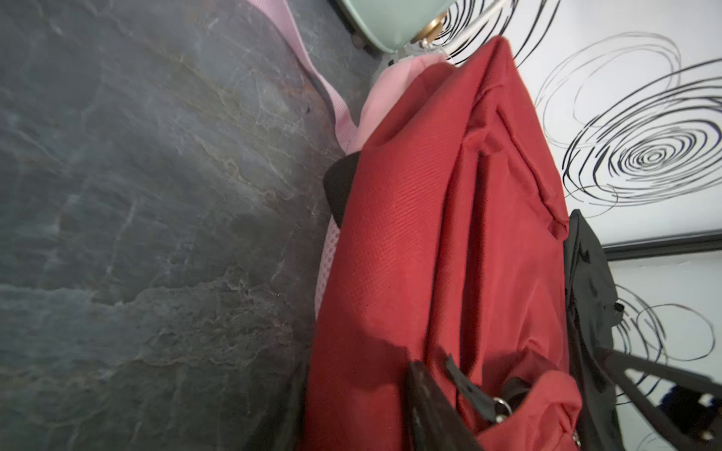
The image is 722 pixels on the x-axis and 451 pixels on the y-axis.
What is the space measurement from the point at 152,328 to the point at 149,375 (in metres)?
0.01

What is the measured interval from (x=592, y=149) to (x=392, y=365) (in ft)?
2.17

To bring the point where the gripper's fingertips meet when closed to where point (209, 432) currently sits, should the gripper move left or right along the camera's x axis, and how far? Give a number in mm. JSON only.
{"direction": "left", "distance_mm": 58}

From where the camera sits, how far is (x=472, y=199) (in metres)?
0.13

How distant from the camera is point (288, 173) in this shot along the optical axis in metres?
0.15

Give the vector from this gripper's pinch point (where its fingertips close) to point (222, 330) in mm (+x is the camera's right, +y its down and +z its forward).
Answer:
(-58, -10, 11)

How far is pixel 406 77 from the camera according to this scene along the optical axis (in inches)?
5.95

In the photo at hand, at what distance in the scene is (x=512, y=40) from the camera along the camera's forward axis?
0.40 m

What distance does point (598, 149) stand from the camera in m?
0.51

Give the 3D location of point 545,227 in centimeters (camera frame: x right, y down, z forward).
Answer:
(18.8, 0.0, 25.5)

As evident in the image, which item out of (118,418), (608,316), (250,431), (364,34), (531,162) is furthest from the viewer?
(608,316)

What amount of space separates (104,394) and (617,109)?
2.288ft

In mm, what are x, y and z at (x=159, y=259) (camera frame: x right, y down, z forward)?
(-76, 11, 96)

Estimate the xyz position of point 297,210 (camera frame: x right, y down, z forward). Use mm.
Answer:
(-36, -9, 146)

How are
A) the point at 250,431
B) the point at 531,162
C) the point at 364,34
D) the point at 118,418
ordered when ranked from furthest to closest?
the point at 364,34 → the point at 531,162 → the point at 250,431 → the point at 118,418

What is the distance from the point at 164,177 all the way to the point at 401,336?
4.28 inches

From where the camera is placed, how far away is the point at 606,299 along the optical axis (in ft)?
1.63

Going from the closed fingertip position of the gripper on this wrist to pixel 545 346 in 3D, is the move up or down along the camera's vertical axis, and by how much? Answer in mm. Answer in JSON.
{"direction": "down", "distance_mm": 45}

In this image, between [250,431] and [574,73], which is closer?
[250,431]

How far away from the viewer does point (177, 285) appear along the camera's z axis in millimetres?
99

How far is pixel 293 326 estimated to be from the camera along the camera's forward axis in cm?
13.0

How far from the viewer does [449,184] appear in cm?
12.1

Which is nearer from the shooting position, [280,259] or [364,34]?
[280,259]

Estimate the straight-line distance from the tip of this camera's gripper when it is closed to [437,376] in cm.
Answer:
3.1

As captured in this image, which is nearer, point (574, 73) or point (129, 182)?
point (129, 182)

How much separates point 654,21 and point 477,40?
229 millimetres

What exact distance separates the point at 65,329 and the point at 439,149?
0.459 ft
